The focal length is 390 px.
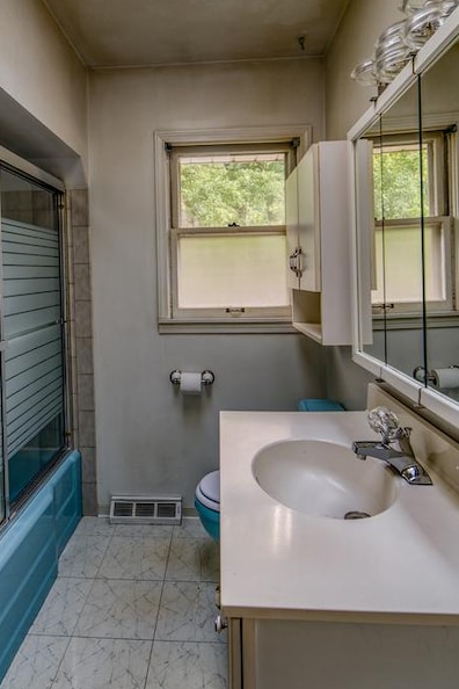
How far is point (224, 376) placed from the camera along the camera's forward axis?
2.19 m

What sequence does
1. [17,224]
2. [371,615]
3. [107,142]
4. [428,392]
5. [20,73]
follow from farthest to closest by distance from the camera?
[107,142] → [17,224] → [20,73] → [428,392] → [371,615]

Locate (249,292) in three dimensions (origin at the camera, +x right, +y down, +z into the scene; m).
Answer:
(0.10, -0.31, 2.21)

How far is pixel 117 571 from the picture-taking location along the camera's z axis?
1.90 meters

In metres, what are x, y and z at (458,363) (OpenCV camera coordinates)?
(0.47, 0.03, 0.90)

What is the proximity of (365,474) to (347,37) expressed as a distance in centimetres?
175

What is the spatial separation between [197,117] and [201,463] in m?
1.88

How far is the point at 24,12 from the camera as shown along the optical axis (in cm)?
123

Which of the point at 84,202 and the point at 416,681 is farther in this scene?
the point at 84,202

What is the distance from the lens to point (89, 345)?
84.1 inches

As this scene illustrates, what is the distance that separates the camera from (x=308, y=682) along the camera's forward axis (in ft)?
2.52

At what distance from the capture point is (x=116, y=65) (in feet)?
6.13

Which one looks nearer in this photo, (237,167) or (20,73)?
(20,73)

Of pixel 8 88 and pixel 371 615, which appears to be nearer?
pixel 371 615

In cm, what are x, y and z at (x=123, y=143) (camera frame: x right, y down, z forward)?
(-59, -111, 196)

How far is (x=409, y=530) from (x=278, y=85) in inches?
80.5

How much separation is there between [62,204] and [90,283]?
0.47 metres

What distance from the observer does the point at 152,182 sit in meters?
2.00

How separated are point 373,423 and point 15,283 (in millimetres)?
1476

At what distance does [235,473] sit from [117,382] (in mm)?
1243

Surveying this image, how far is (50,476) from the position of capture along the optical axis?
6.25 feet

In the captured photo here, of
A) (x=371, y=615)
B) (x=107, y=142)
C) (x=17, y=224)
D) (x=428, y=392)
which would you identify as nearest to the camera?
(x=371, y=615)

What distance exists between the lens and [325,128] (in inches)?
78.5
